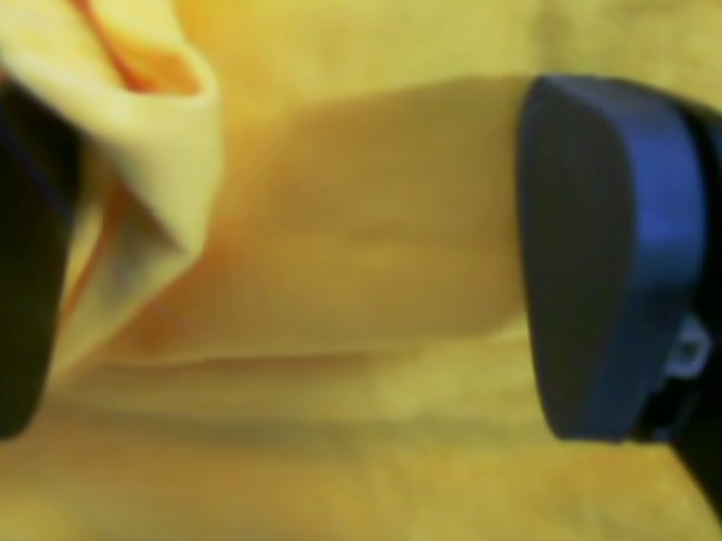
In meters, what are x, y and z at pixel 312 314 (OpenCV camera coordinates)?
(-0.007, 0.006, 0.121)

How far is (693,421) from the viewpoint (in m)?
0.09

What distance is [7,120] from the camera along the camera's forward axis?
0.09 metres

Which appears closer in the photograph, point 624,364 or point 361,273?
point 624,364

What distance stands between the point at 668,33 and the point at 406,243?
1.68 inches

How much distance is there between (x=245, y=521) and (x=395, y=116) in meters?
0.07

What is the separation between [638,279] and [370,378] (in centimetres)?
5.9

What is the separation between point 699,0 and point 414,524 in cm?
8.6

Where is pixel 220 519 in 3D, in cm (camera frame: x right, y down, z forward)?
(-2.3, 4.0, 14.0)

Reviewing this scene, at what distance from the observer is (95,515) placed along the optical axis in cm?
14.2

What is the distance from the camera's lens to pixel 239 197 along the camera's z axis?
11.7 centimetres

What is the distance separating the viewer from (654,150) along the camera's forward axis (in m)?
0.08

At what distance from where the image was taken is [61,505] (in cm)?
14.2

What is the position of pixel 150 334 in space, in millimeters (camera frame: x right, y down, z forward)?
(-31, 9, 125)

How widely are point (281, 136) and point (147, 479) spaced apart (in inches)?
2.47

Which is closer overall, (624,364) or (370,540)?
(624,364)

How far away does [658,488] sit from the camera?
0.13 meters

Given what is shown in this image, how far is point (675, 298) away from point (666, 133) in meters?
0.01

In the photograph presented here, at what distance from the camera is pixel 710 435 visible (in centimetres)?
8.6

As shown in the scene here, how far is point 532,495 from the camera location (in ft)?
0.43
